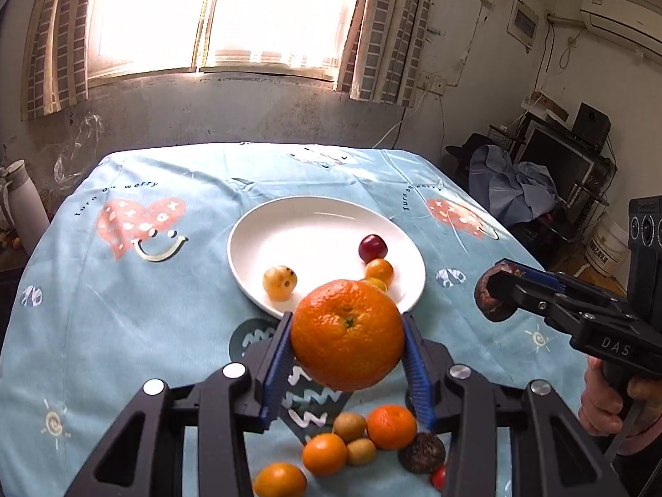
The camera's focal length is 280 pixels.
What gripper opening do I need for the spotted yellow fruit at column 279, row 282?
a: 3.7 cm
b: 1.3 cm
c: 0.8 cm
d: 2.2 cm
a: 3.7 cm
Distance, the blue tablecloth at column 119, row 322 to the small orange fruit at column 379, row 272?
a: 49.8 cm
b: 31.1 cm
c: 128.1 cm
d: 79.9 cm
b: 31.1 cm
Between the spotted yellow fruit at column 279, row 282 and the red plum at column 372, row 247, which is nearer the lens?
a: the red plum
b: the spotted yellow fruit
b: the spotted yellow fruit
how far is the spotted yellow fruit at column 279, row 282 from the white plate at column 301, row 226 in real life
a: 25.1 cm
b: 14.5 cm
b: 14.5 cm
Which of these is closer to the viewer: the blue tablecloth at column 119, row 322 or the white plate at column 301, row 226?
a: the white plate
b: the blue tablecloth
b: the blue tablecloth
